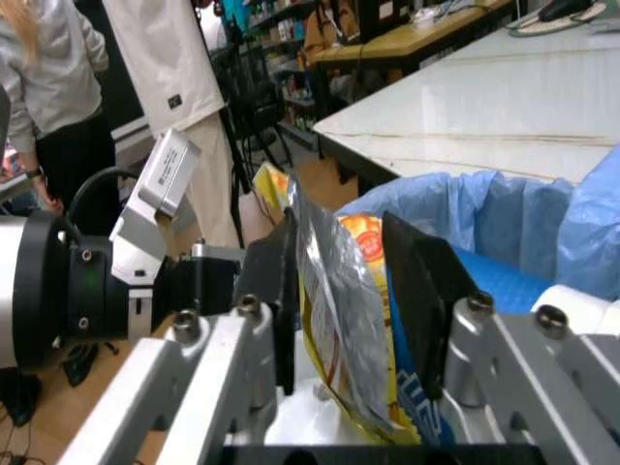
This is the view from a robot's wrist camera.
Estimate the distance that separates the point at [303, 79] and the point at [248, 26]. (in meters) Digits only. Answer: 1.26
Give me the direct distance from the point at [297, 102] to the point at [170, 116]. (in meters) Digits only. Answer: 2.17
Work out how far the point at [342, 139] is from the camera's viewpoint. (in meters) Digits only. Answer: 0.69
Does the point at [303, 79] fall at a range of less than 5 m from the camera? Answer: yes
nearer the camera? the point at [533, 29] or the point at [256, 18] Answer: point at [533, 29]
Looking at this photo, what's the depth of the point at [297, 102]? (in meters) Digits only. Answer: 3.17
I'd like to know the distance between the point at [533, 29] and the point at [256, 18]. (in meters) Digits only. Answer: 3.50
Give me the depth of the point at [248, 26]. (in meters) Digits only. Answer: 3.79
